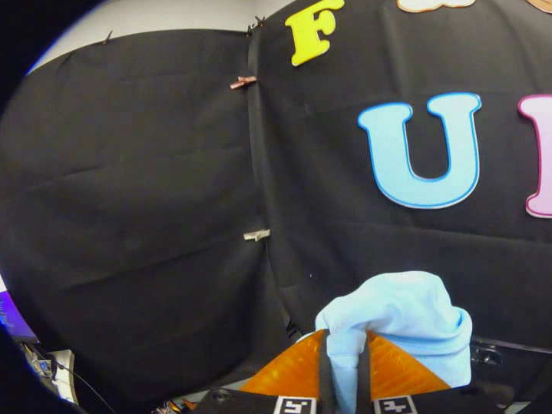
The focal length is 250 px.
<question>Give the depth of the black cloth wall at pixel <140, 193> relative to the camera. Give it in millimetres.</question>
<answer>~766 mm</answer>
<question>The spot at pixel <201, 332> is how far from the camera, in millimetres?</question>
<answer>~864 mm</answer>
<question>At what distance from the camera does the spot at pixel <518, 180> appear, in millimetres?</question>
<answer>~342 mm</answer>
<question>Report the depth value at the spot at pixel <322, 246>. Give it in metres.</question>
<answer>~0.86 m</answer>
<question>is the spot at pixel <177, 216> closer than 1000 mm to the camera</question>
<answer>yes</answer>
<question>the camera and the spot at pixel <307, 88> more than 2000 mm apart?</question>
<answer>no</answer>
